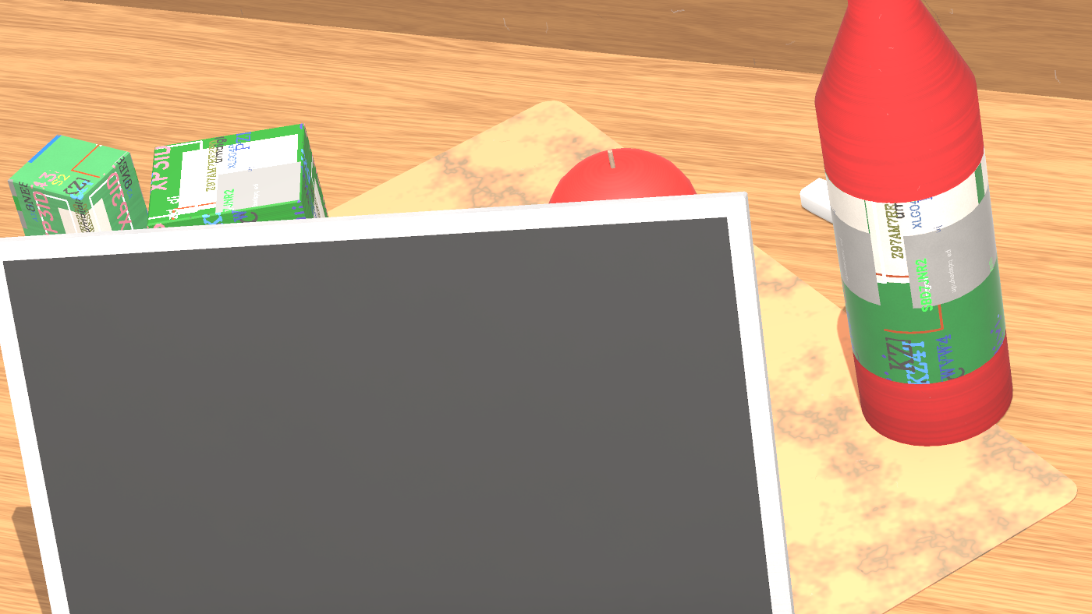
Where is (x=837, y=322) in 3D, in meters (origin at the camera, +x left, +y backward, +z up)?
(-0.150, -1.875, -0.008)

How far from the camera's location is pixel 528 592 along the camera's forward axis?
66.59 inches

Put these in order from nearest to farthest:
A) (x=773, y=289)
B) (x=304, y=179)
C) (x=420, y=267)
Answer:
(x=420, y=267) < (x=304, y=179) < (x=773, y=289)

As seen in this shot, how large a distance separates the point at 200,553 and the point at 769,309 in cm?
35.1

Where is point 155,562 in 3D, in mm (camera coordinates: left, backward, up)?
(184, -1719, -121)

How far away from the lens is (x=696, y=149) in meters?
2.02

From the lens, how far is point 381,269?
1.64 m

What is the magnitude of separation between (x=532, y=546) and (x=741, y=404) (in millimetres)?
124

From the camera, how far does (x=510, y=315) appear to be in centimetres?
164.1

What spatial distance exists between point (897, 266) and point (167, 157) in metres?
0.36

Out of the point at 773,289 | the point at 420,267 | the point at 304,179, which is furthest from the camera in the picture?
the point at 773,289

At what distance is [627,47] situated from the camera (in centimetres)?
243.6

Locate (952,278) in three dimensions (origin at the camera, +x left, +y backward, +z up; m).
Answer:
(-0.193, -1.726, 0.014)

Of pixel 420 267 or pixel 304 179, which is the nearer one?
pixel 420 267

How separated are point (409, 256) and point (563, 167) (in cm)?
39.7

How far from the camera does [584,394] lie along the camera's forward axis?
5.411 ft

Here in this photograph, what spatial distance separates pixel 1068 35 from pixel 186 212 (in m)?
0.75

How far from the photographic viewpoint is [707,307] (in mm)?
1623

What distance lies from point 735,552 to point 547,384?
11.7 centimetres

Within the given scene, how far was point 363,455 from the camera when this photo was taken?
1680mm

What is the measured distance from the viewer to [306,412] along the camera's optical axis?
5.500 ft

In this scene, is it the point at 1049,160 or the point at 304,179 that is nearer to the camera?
the point at 304,179
